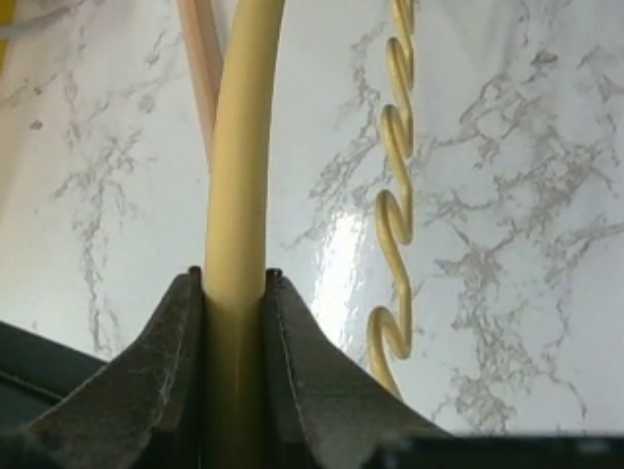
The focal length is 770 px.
1. Compute the depth of the spot at pixel (497,322) in camera coordinates. I need it in inches. A rough figure will do. Format: JSON
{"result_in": 16}
2. Guess how far the spot at pixel (207,373) is from the lens. I need it in inches. A rough figure will do. Format: JSON
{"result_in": 5}
3. Need depth of the spot at pixel (347,268) from the camera. I need it in inches. A rough figure will do. Format: JSON
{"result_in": 17}
4. What's the camera depth reading for the spot at pixel (599,298)? I need it in inches. A rough figure will do. Format: JSON
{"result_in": 15}
5. What's the spatial distance between the spot at pixel (207,373) and the spot at pixel (441,322)? I need it in inches. A rough figure will do. Format: JSON
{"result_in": 12}
6. what depth is the spot at pixel (441,322) at
I need it in inches. A rough figure will do. Format: JSON
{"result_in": 16}
7. Find the difference in distance from the camera, the spot at pixel (329,85) versus the spot at pixel (221,306). I need it in inches. A rough figure will do. Format: JSON
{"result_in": 13}
